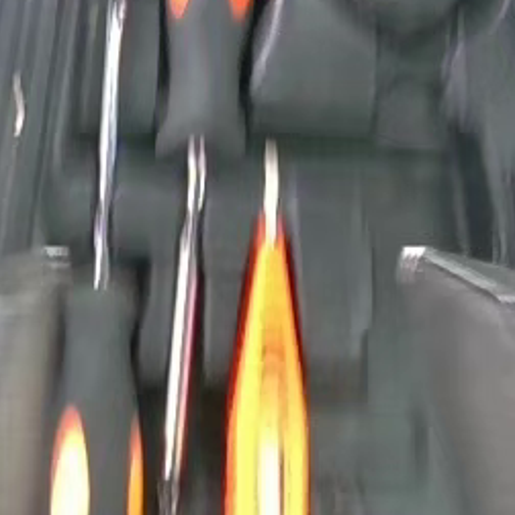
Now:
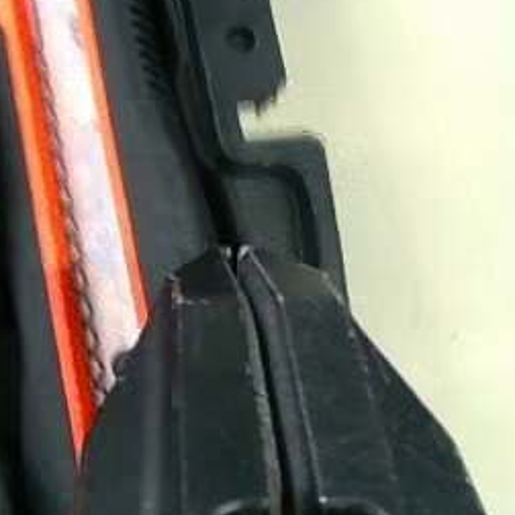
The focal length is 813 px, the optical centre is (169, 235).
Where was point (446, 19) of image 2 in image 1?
out of view
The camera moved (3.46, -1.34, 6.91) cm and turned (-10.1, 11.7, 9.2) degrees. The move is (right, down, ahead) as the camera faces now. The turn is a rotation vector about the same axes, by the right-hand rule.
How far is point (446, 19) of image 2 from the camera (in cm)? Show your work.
In image 1: out of view, so can't triangulate
Depth ≈ 16.5 cm
